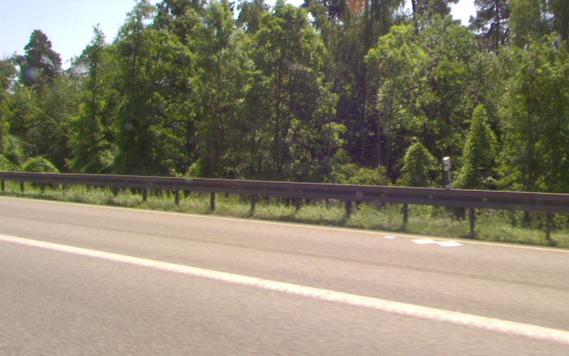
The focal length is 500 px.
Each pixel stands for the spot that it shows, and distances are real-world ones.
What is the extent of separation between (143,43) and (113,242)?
24.2 m

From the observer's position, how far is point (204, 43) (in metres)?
25.4

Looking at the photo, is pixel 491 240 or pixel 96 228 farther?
pixel 96 228

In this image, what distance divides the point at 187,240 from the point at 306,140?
20539mm

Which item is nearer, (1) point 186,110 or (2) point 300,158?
(2) point 300,158

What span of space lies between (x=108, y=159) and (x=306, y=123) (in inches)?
610

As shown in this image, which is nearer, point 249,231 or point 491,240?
point 491,240

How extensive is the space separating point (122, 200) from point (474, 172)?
12837mm

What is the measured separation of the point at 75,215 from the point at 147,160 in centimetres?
2012

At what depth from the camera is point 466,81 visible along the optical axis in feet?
90.0

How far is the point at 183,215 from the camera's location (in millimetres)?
12058

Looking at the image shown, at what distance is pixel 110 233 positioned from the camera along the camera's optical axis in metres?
9.59

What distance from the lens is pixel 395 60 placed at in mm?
21128

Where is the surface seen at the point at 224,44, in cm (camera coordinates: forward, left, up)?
(2436, 284, 623)

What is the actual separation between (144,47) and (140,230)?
2270 centimetres

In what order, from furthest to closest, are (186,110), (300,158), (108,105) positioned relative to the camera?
(108,105) > (186,110) > (300,158)

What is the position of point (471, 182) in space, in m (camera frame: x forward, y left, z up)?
(19.34, -7.49, -0.18)

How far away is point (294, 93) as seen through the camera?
26035 mm

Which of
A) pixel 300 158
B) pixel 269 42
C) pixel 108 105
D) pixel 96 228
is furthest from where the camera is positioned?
pixel 108 105

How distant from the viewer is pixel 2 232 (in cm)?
1002

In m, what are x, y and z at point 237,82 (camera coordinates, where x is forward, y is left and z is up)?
(28.38, 2.55, 5.17)

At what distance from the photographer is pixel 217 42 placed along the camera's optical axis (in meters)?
24.8

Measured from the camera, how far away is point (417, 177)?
22861mm
